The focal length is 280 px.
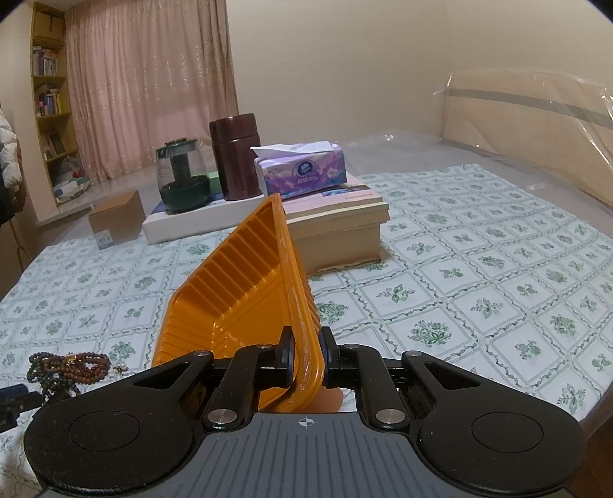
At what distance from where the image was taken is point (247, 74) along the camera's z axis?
1.20 metres

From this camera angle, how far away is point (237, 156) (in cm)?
59.6

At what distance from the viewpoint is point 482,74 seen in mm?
1073

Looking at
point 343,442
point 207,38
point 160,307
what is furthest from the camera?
point 207,38

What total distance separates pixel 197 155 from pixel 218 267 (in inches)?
14.83

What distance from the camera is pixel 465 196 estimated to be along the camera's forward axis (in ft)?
2.22

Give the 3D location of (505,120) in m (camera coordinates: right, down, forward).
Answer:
(0.990, -0.715, 1.030)

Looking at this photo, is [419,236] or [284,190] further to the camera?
[419,236]

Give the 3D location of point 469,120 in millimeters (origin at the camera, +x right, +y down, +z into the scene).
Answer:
(925, -820, 1276)

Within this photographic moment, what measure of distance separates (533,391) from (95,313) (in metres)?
0.65

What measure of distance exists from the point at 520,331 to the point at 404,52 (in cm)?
166.0

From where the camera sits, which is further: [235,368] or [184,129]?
[184,129]

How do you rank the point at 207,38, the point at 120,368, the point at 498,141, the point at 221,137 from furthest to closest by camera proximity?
1. the point at 207,38
2. the point at 498,141
3. the point at 221,137
4. the point at 120,368

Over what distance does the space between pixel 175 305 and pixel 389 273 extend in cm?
31.3

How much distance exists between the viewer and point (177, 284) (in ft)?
1.53

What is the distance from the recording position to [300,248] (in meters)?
0.42

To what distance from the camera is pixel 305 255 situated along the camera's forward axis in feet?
1.42

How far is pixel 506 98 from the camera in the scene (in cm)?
97.4

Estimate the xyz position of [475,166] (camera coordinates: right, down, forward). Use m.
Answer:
(0.654, -0.380, 0.918)

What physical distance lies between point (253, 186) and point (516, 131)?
4.125 feet

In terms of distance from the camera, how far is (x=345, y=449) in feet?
0.15

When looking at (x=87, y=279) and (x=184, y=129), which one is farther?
(x=184, y=129)

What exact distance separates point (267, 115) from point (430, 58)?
41.91 inches
